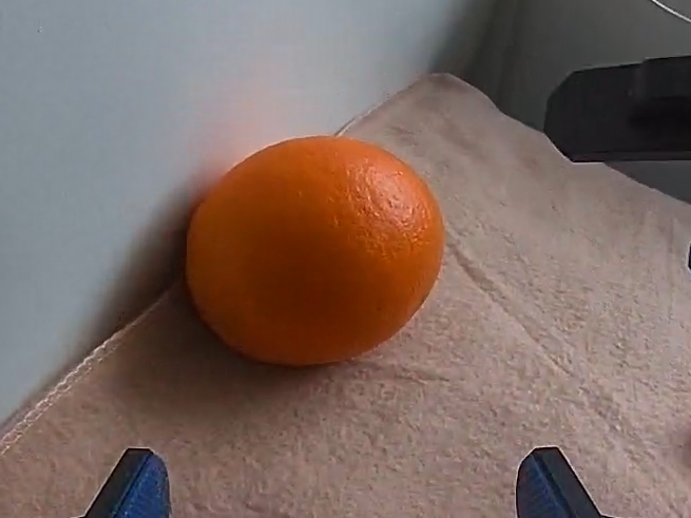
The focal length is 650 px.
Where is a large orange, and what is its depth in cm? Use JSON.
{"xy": [317, 243], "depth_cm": 15.1}
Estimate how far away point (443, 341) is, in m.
0.20
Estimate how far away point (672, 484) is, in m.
0.17
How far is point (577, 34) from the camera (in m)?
0.43
